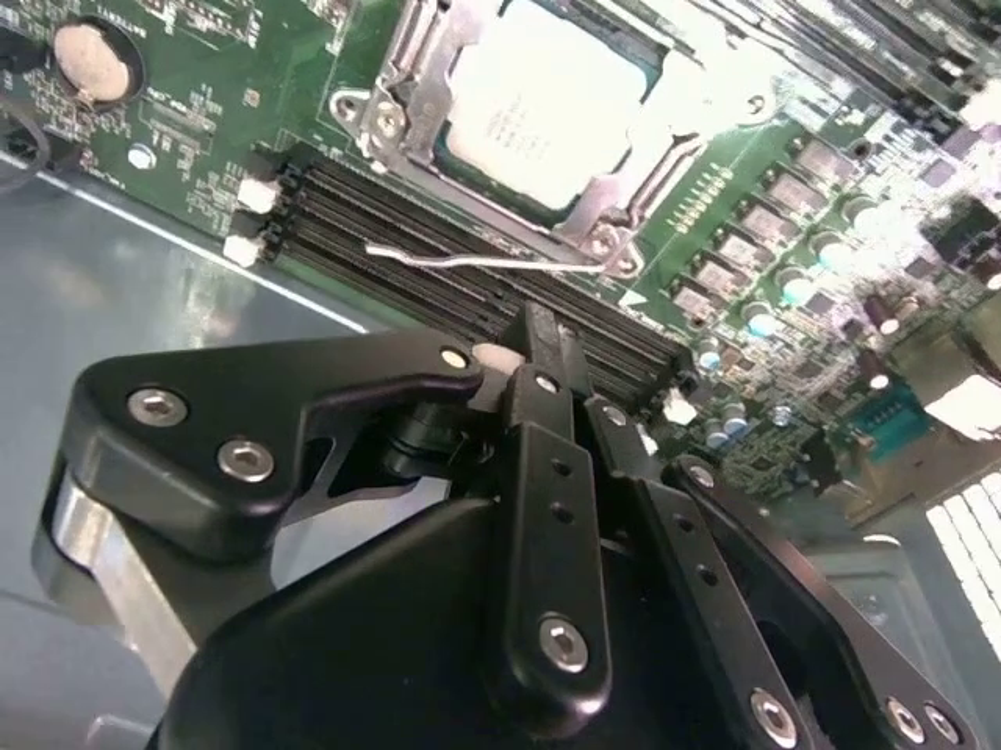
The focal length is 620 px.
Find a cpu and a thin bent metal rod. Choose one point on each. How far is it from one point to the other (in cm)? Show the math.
Cpu: pixel (538, 103), depth ≈ 16.0 cm
Thin bent metal rod: pixel (468, 260), depth ≈ 20.0 cm
Offset across the image ≈ 3.9 cm
Depth offset = 20.0 − 16.0 = 4.0 cm
Distance = √(offset across the image² + depth offset²) = √(3.9² + 4.0²) = 5.6 cm
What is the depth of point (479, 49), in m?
0.15
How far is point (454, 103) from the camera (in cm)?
16.4
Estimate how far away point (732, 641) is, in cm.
7.4
